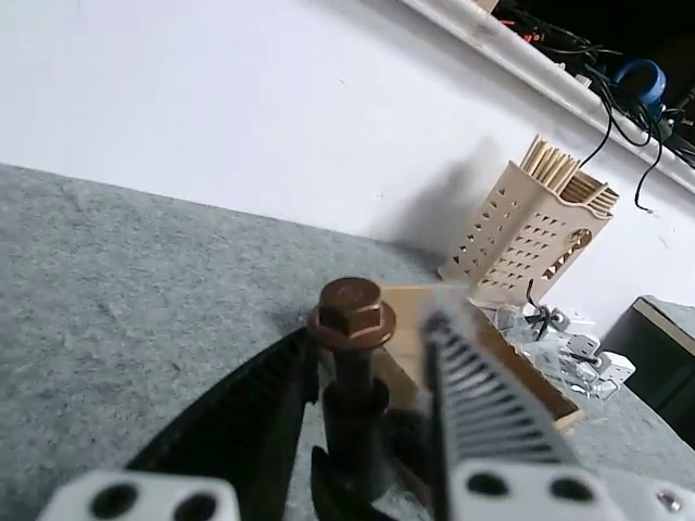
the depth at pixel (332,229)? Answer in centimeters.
Approximately 56.4cm.
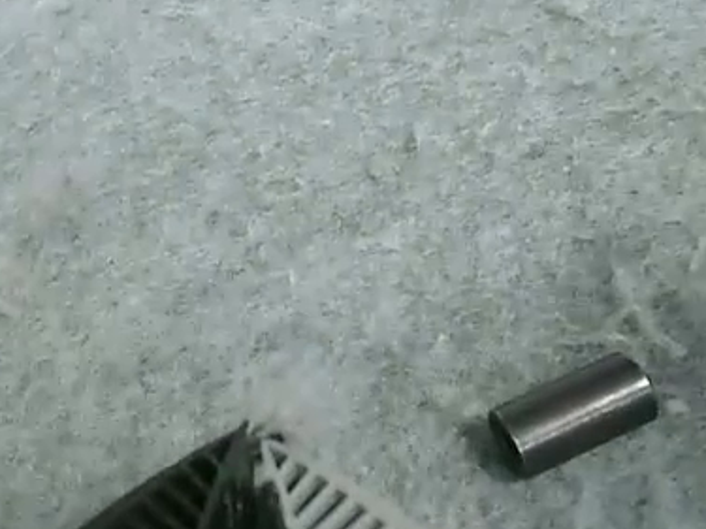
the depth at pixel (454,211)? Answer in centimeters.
Approximately 25.4cm.
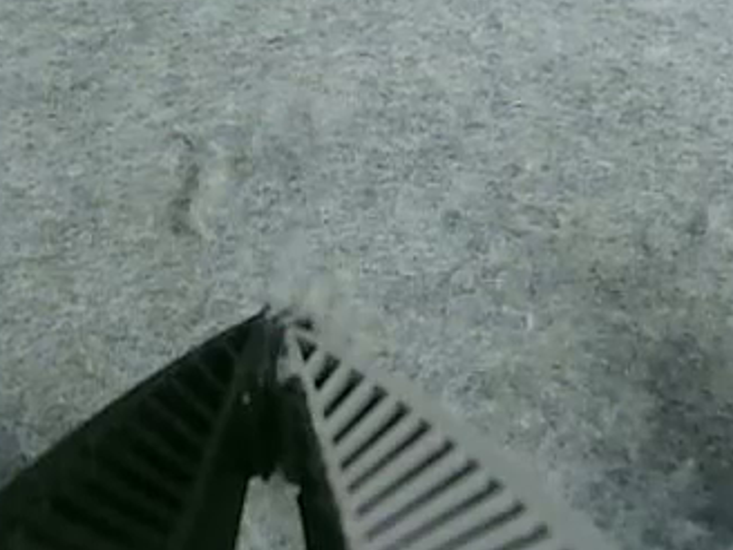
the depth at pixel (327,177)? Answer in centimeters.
Approximately 29.6cm.
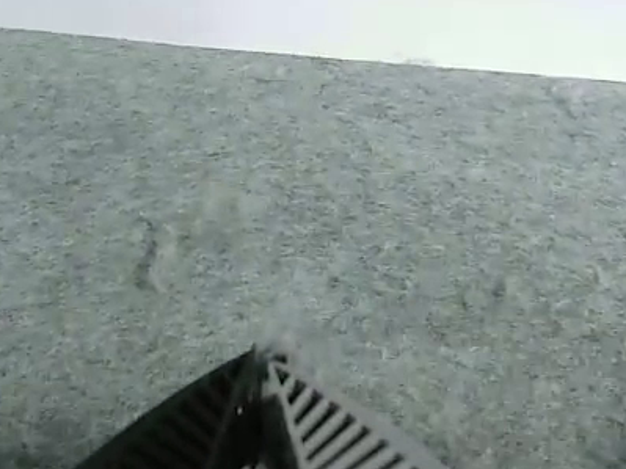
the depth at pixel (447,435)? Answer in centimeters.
Approximately 23.4cm.
